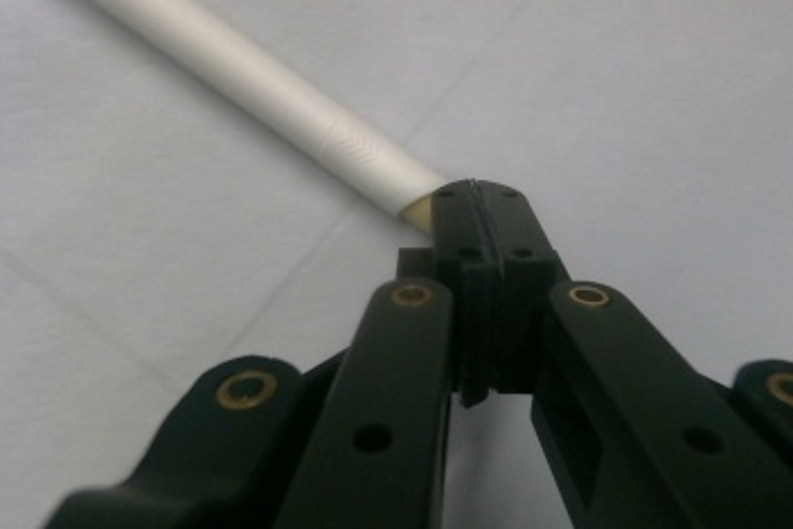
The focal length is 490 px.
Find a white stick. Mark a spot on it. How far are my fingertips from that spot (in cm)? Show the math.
Where the fingertips would meet: pixel (461, 249), depth ~ 10.8 cm
White stick: pixel (375, 165), depth ~ 10.7 cm
Ahead = object depth - fingertip depth = 10.7 - 10.8 = -0.1 cm
Right of the fingertips ~ -1.9 cm
Down from the fingertips ~ -1.8 cm
Total distance = sqrt(ahead**2 + right**2 + down**2) = sqrt((-0.1)**2 + (-1.9)**2 + (-1.8)**2) = 2.6 cm
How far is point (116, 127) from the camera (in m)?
0.105
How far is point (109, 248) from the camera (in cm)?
10.2
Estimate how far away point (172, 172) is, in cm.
10.5
